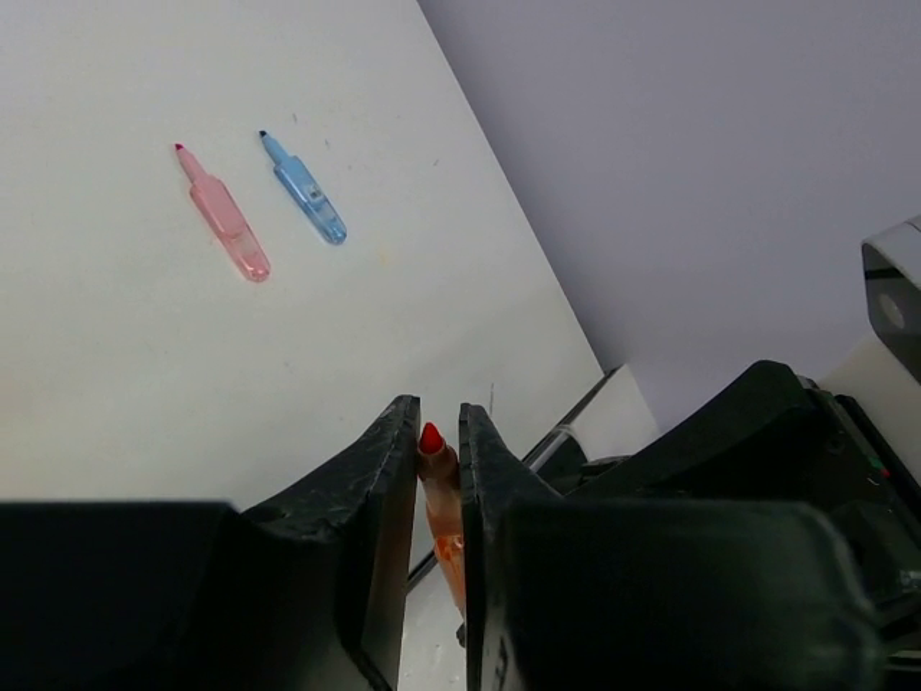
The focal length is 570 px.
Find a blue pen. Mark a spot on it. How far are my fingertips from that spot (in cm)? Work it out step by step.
Where the fingertips would meet: at (437, 414), depth ≈ 14.9 cm
Blue pen: at (292, 173), depth ≈ 48.4 cm
Forward = object depth - fingertip depth = 48.4 - 14.9 = 33.5 cm
Right of the fingertips ≈ -13.8 cm
Down from the fingertips ≈ -16.9 cm
Straight-line distance = sqrt(forward^2 + right^2 + down^2) = sqrt(33.5^2 + (-13.8)^2 + (-16.9)^2) = 40.0 cm
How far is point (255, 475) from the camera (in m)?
0.395
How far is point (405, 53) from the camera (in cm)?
67.1
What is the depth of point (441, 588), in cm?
46.9
